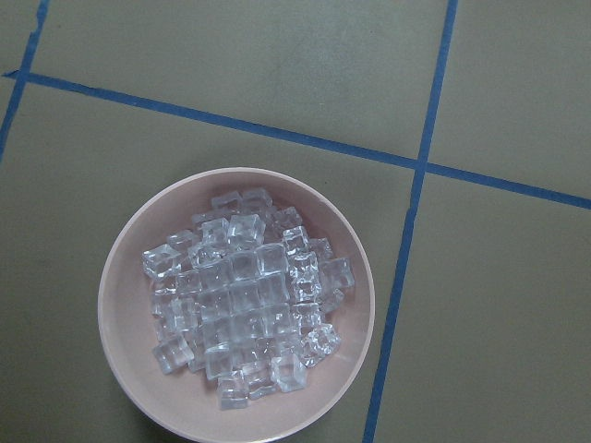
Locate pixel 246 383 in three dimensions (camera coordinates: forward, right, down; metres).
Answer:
(0.354, -0.042, 0.135)

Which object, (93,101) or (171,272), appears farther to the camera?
(93,101)

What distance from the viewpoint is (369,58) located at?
0.435 meters

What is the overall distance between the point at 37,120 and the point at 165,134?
12.5cm

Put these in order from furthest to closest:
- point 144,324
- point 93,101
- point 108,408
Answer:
point 93,101, point 108,408, point 144,324

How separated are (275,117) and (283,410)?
26.8 cm

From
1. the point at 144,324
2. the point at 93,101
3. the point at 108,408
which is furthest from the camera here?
the point at 93,101

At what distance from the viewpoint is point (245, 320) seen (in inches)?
13.80

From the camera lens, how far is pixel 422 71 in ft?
1.431

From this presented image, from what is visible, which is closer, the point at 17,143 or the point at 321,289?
the point at 321,289

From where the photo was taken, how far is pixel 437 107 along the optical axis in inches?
17.06

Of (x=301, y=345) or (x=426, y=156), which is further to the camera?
(x=426, y=156)

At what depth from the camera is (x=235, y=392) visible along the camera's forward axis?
1.149ft

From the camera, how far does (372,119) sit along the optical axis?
0.429 m

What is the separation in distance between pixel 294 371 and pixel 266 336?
0.124ft

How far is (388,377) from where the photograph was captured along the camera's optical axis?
1.335 feet

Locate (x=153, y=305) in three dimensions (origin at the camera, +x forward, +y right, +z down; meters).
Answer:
(0.365, -0.122, 0.073)

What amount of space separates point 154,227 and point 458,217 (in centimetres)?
28.7

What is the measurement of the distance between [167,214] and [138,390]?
134 millimetres

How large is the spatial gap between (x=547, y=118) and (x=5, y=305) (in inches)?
22.11

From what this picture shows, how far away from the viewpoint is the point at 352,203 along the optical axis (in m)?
0.421

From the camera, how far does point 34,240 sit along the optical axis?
0.404 m

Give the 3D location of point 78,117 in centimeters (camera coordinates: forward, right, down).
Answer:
(41.7, -21.3, -10.0)
